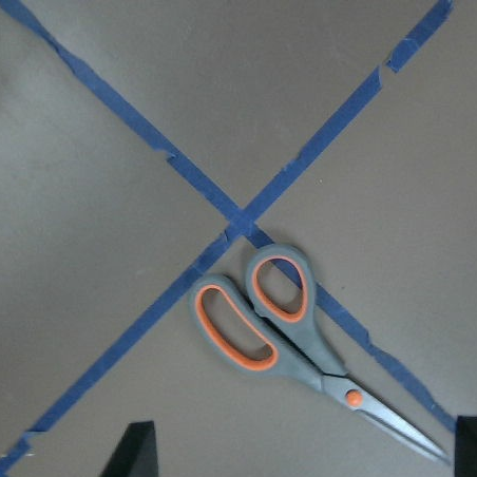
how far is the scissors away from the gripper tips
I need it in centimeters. Approximately 14.2 centimetres
